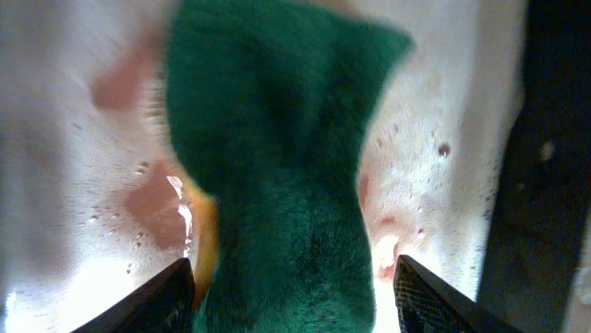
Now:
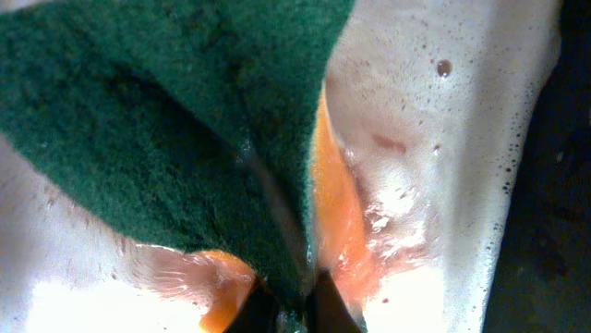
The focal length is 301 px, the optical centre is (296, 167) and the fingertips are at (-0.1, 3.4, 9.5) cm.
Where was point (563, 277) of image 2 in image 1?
[529, 288]
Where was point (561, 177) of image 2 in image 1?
[525, 200]
